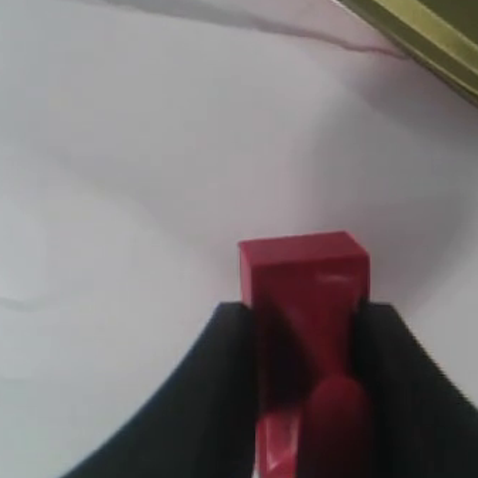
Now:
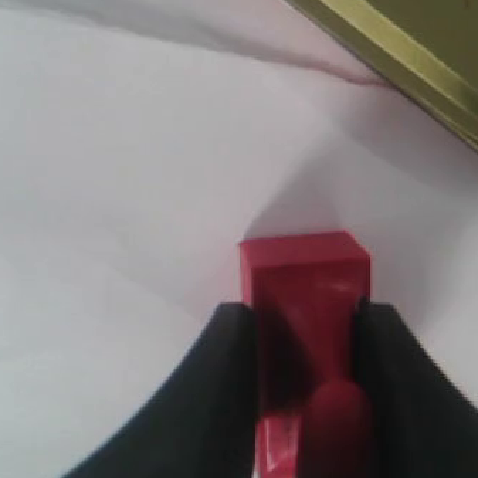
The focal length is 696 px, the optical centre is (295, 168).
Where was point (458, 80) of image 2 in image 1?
[452, 31]
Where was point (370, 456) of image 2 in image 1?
on the gripper
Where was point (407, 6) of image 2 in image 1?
out of view
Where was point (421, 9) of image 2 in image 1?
out of view
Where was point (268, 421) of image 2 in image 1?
on the gripper
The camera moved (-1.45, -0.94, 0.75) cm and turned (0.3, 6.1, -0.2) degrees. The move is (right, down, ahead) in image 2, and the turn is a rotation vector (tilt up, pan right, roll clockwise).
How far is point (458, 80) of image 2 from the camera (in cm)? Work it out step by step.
Match in image 1: (452, 31)
Lens distortion: small
Without the rotation = (452, 31) rotated by (-0.3, -6.1, 0.2) degrees = (376, 38)
Shift in x = 376 - 458 = -82 px
Pixels from centre = 376 - 295 = 81 px
Depth = (focal length · move right - pixels from centre · move ahead) / shift = (696 · (-1.45) - 81 · 0.75) / (-82) = (-1009.2 - 60.75) / (-82) = -1069.95 / (-82) = 13.0 cm
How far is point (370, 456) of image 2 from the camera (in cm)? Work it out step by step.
Match in image 1: it moves with the camera, so can't triangulate
Depth ≈ 7.3 cm
